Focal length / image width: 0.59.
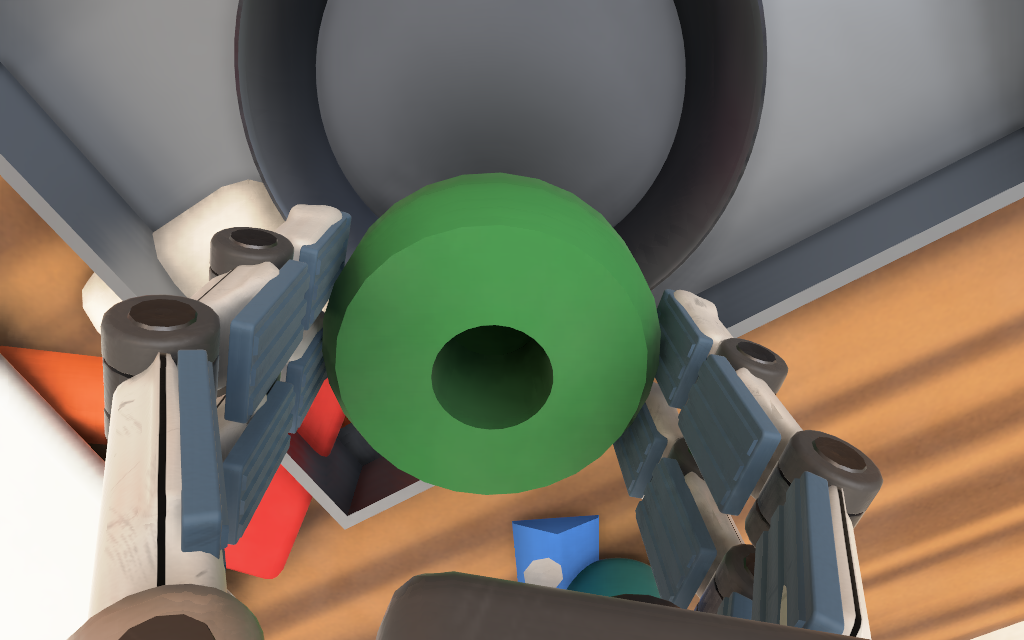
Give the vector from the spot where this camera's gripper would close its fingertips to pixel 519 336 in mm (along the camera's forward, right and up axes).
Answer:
(26, 7, 5)

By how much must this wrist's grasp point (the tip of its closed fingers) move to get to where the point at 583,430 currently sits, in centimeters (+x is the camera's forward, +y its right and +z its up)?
(-0.2, 2.2, -1.7)

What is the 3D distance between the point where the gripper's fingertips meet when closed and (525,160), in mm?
83

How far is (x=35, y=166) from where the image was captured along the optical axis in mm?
183

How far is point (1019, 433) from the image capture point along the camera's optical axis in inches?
10.70

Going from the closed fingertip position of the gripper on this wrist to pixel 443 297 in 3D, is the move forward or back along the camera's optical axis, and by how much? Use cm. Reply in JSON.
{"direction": "back", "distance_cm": 1.8}

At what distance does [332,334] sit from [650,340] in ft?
0.239

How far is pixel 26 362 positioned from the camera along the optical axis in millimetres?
240

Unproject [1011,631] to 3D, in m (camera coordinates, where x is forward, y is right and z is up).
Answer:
(1.500, 1.229, -0.766)

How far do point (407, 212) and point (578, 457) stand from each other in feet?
0.238

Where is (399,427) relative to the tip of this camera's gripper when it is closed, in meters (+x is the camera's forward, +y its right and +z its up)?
(-0.003, -0.022, -0.016)

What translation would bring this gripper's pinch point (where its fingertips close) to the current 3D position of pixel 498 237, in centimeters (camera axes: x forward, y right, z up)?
(-2.3, 0.2, 2.7)

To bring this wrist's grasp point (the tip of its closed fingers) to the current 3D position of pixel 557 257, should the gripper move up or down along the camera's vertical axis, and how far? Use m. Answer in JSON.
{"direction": "up", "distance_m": 0.023}

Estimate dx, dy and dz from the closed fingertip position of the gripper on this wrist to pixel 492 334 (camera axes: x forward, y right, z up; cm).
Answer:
(2.6, 0.0, 0.6)

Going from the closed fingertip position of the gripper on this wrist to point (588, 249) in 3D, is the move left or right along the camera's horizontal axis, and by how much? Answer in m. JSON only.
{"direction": "right", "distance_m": 0.021}

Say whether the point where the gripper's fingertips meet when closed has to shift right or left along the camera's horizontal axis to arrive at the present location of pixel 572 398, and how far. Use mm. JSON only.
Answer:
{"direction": "right", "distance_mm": 19}

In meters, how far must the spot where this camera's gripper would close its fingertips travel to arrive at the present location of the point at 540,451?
0.025

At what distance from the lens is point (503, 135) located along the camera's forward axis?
0.653ft

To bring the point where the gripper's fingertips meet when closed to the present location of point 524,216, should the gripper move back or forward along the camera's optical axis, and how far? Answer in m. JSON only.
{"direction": "back", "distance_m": 0.022}

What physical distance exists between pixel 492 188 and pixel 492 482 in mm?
73
